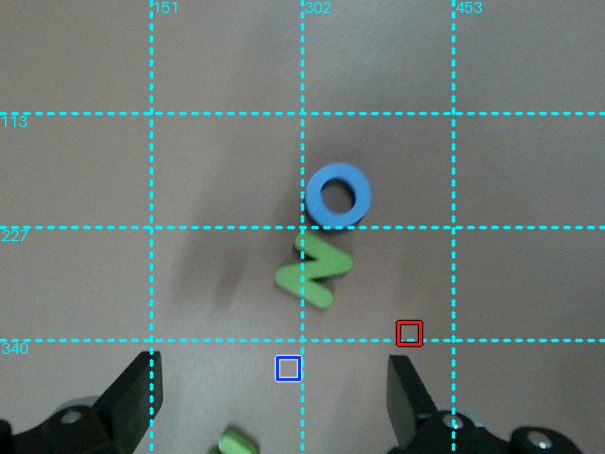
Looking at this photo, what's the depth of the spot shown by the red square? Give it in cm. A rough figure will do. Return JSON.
{"answer_cm": 21}

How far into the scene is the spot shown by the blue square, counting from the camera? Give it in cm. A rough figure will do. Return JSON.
{"answer_cm": 21}

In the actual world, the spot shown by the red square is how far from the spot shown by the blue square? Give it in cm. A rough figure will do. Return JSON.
{"answer_cm": 7}

